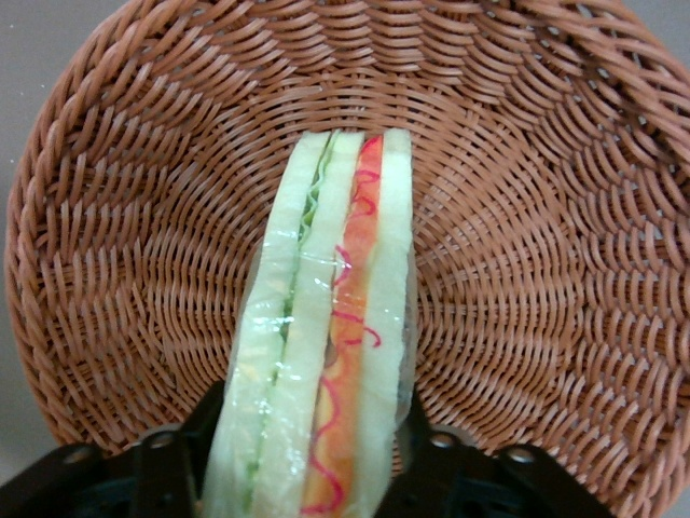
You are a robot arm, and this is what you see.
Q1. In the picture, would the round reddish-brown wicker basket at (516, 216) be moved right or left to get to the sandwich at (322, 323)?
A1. left

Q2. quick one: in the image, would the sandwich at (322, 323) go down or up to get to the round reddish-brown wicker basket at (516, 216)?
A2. up

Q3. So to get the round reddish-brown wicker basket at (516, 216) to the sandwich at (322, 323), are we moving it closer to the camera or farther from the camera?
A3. closer

